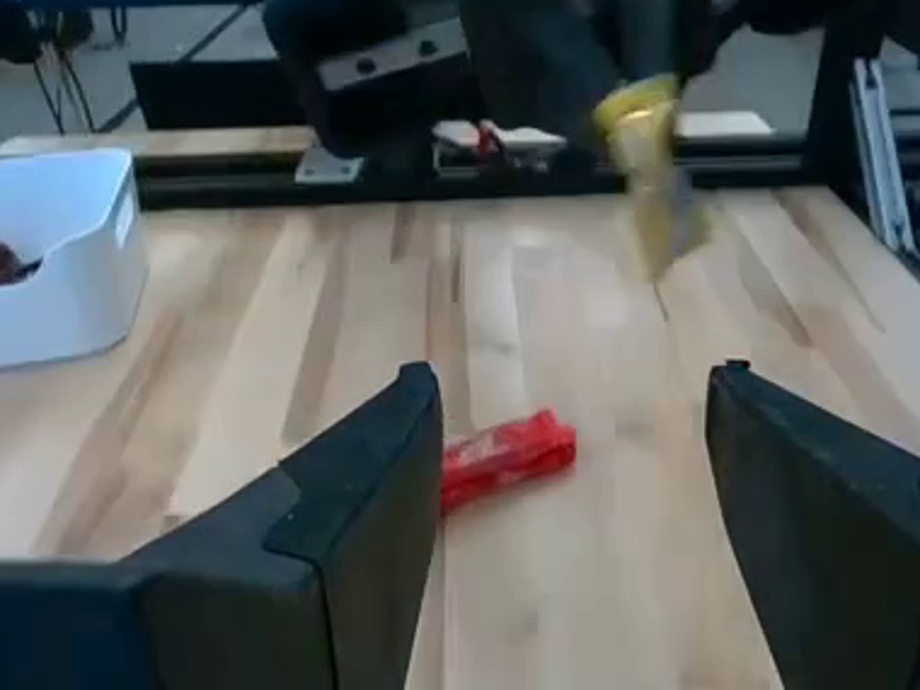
left/right distance from the fingertips to the red candy bar seen at (504,453)
=> left 11 mm
how far left right up down to get on the small yellow candy seen at (650,182)
(a) left 25 mm, up 8 mm (b) right 25 mm, up 8 mm
=> b
Ignoring left-right and up-down, how far ahead of the fingers along the tool axis is the red candy bar seen at (504,453)?
(a) 108 mm (b) 468 mm (c) 225 mm (d) 52 mm
=> c
How much reach is still needed along the approach axis to get level with the small yellow candy seen at (650,182)?
(a) 44 mm (b) 21 mm (c) 89 mm
=> c
